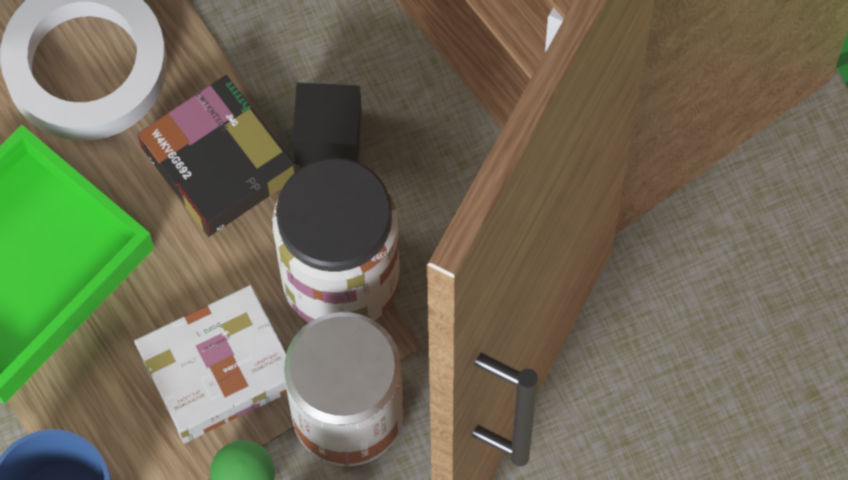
Input: Depth of the cube at (326,122) from the viewer? (in meters) Roughly is fine.
Output: It's 1.9 metres away.
Input: Depth of the box at (215,363) from the viewer? (in meters) Roughly is fine.
Output: It's 1.8 metres away.
Input: Depth of the spot at pixel (783,45) from the viewer? (in meters) Roughly is fine.
Output: It's 1.8 metres away.
Input: Depth of the can at (344,388) from the viewer? (in meters) Roughly is fine.
Output: It's 1.7 metres away.
Input: Depth of the spot at pixel (787,90) from the viewer? (in meters) Roughly is fine.
Output: It's 1.9 metres away.
Input: Depth of the spot at pixel (182,329) from the viewer? (in meters) Roughly is fine.
Output: It's 1.8 metres away.
